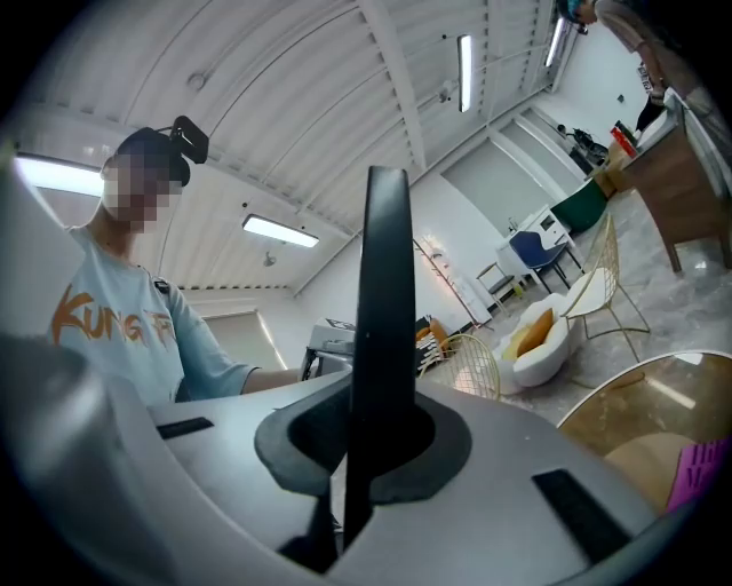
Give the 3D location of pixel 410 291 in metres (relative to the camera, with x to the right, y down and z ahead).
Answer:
(0.019, 0.001, 0.078)

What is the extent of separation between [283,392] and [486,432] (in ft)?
0.289

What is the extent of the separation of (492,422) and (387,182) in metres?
0.130

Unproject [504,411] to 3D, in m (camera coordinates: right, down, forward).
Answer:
(0.055, 0.049, 0.050)

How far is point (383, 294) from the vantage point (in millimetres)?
77

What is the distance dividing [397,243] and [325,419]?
8.9 cm

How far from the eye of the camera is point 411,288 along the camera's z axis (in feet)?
0.255

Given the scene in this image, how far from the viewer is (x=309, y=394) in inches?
2.81

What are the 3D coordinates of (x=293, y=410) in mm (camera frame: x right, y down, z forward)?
(-29, 48, 57)

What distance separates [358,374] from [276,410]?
0.037 meters

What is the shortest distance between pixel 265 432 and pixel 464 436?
0.216 ft

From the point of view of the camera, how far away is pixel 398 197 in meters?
0.094

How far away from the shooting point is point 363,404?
0.065m

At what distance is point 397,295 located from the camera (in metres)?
0.077

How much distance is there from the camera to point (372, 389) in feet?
0.218

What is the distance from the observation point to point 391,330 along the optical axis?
0.073 m

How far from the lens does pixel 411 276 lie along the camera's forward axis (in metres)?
0.080
